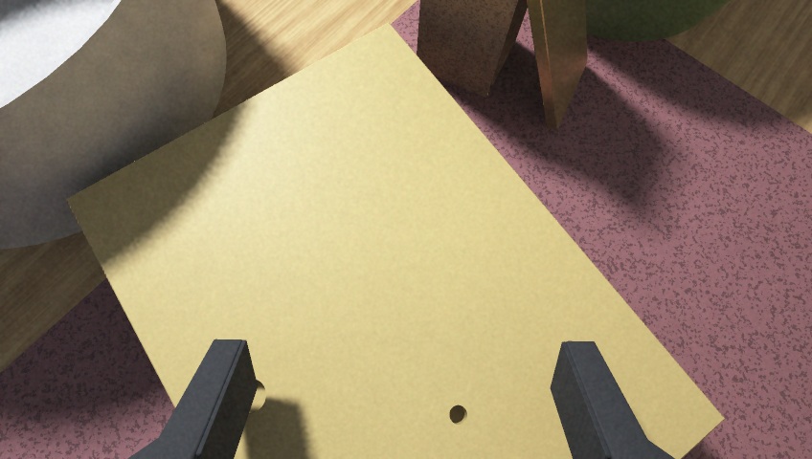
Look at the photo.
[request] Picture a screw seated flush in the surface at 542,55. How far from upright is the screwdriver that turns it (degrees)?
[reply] 89
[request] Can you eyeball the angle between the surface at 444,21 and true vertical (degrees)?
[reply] 0
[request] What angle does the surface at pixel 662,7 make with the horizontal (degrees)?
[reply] 81
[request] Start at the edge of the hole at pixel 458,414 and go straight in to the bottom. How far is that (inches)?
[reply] 0.3
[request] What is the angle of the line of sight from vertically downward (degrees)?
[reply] 18
